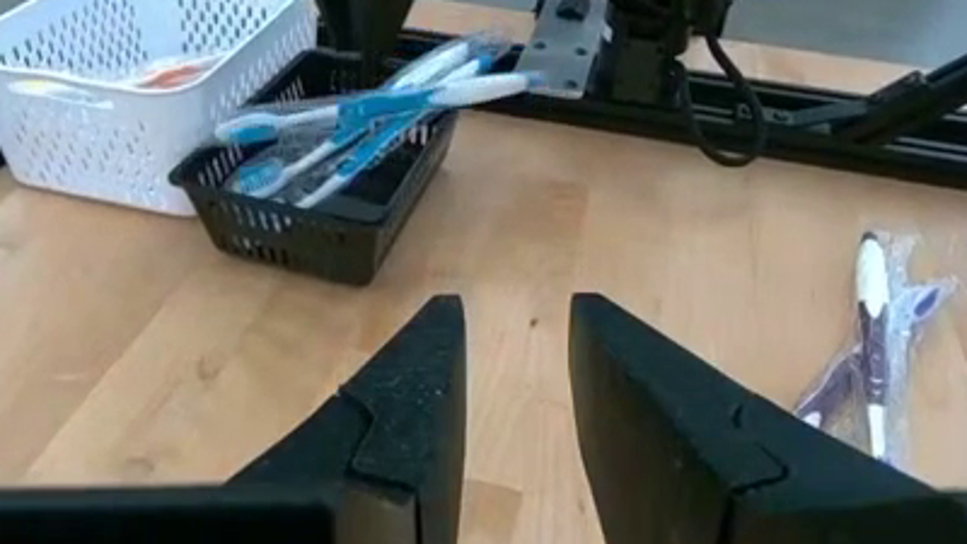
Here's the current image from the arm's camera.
hand lateral shift for the black basket at column 327, row 240: 6 centimetres to the left.
gap fingertips the white basket at column 97, row 139: 35 centimetres.
camera depth of the black basket at column 327, row 240: 37 centimetres.
